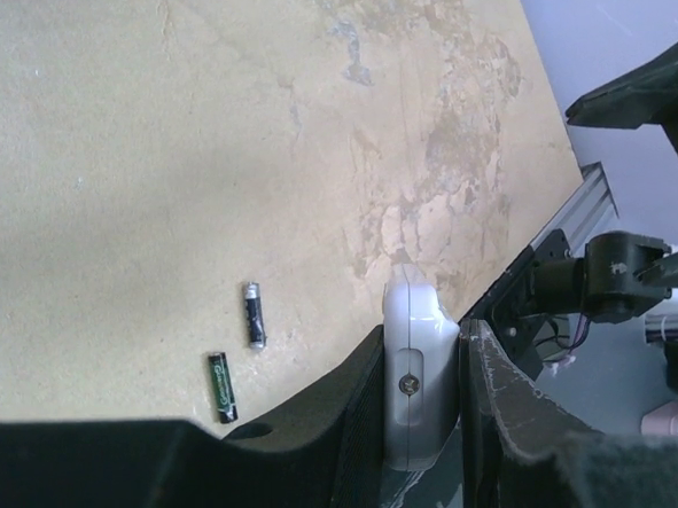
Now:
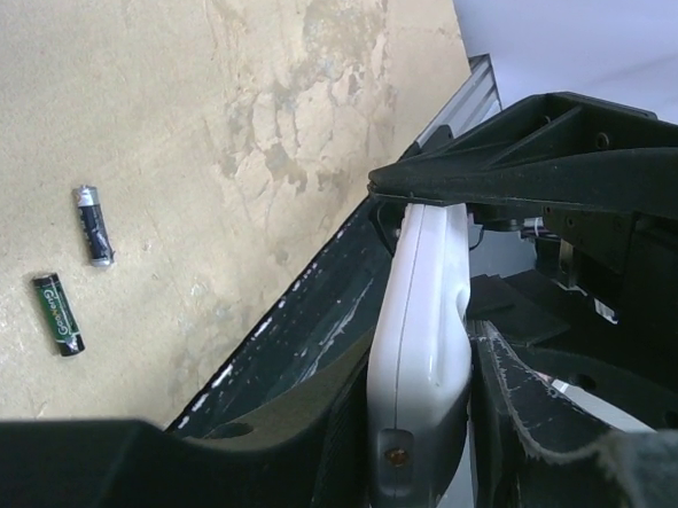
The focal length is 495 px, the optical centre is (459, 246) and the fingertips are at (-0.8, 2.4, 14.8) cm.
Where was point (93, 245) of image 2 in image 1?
[252, 331]
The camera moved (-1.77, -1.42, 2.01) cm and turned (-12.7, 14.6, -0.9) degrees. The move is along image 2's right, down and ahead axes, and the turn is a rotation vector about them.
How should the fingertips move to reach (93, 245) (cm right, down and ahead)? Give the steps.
Match in image 1: (252, 331)
Lens distortion: small
Corrected for the turn = (252, 331) rotated by (12.7, -14.6, 0.9) degrees = (86, 220)
Parallax in y = 220 − 245 = -25 px
Pixels from centre = 220 − 246 = -26 px
Depth = (focal length × move down − pixels from centre × move ahead) ÷ parallax = (495 × (-1.42) − (-26) × 2.01) ÷ (-25) = (-702.9 − (-52.26)) ÷ (-25) = -650.64 ÷ (-25) = 26.0 cm
Right of the camera ≈ -19.5 cm
Down from the camera ≈ 0.0 cm
From the fingertips = (right, down, depth) − fingertips = (-19.5, 0.0, 26.0) − (-0.8, 2.4, 14.8) = (-18.7, -2.4, 11.2) cm
If I closed now, would that point be between the fingertips? no
